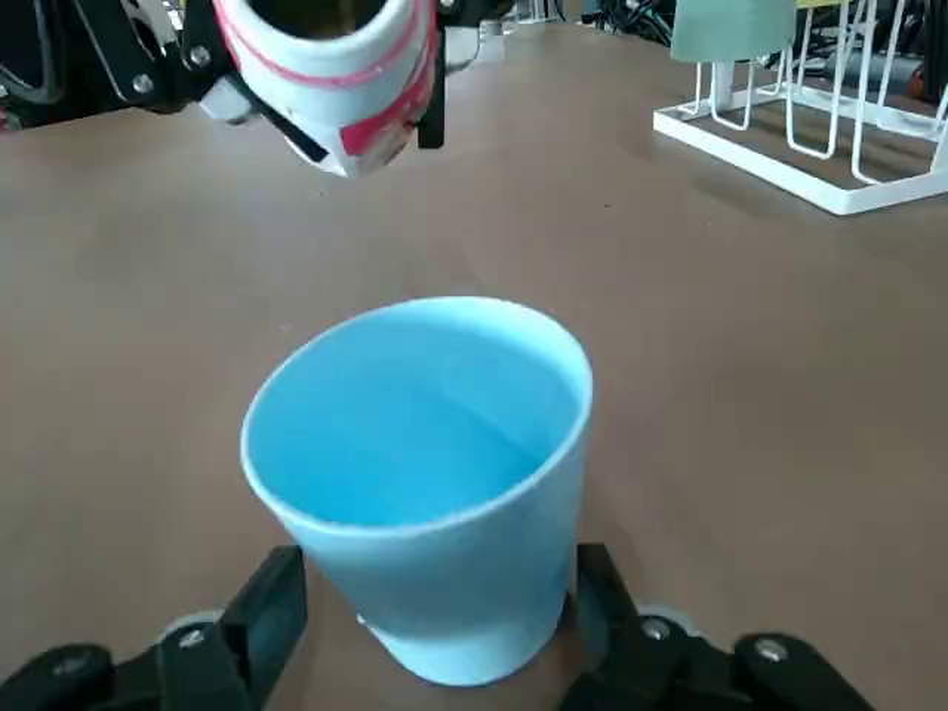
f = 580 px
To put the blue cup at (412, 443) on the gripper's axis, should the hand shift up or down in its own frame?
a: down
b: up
b
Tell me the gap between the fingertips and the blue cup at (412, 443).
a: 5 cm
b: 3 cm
b
